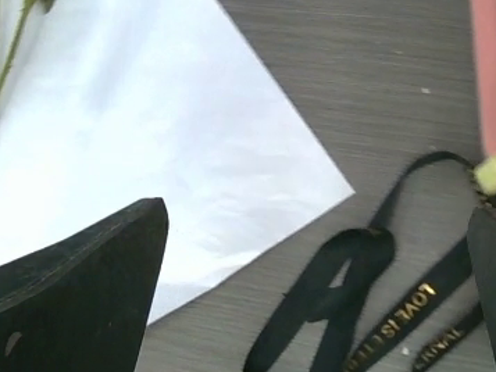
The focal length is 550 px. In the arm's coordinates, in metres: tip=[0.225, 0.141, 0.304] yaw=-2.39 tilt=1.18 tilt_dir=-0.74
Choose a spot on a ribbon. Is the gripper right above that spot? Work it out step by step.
Ribbon: at (409, 314)
Spot straight below the gripper: (387, 283)
Error right in the image ≈ 0.016 m
Error up in the image ≈ -0.024 m
Image right, in the arm's axes = (cos(yaw), sin(yaw)) = (cos(-2.39), sin(-2.39)) = (-0.731, -0.683)
Image up, in the arm's axes = (-sin(yaw), cos(yaw)) = (0.683, -0.731)
Move = error right × image right + error up × image up = 0.016 × (-0.731, -0.683) + (-0.024) × (0.683, -0.731) = (-0.028, 0.007) m
Target = tip + move = (0.225, 0.141) + (-0.028, 0.007) = (0.197, 0.148) m
Distance to move = √((-0.028)² + 0.007²) = 0.029 m
Lined up (within 0.02 m)? 0.029 ≥ 0.02, so no
